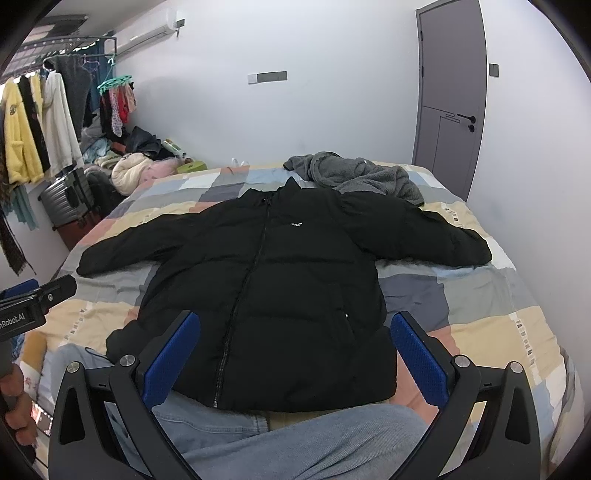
point column 449, row 119 or point column 161, row 295 nearer to camera
1) point column 161, row 295
2) point column 449, row 119
1) point column 161, row 295
point column 170, row 268 or point column 256, row 123 nearer to camera
1) point column 256, row 123
2) point column 170, row 268
2) point column 170, row 268
point column 171, row 182 or point column 250, row 289 nearer to camera
1) point column 171, row 182
2) point column 250, row 289
2) point column 250, row 289
Depth reading at point column 103, row 283?
1) 20 inches
2) 34 inches
1) 20 inches
How far is point column 161, row 295 away from point column 449, row 119?
1) 227 inches
2) 133 inches
3) 386 inches
4) 78 inches
4) 78 inches
